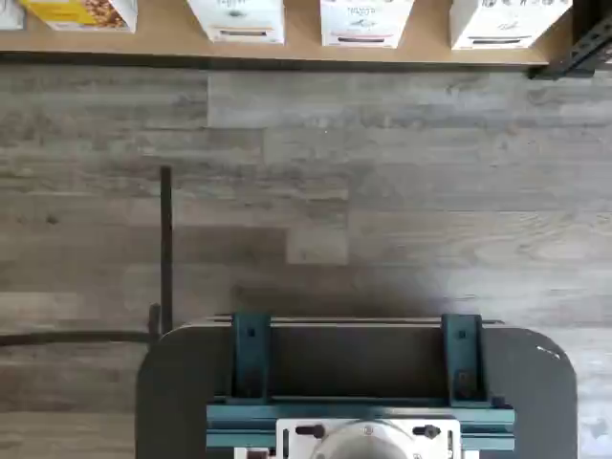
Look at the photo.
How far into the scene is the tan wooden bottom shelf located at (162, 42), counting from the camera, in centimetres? The tan wooden bottom shelf located at (162, 42) sits about 92.6 cm away.
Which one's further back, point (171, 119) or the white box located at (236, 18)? It's point (171, 119).
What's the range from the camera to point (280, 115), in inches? Around 39.2 in.
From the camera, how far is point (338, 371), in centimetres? Looks like 65.9 cm.
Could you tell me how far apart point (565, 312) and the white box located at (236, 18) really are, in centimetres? My estimate is 70.4 cm.
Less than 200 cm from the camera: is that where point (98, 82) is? yes
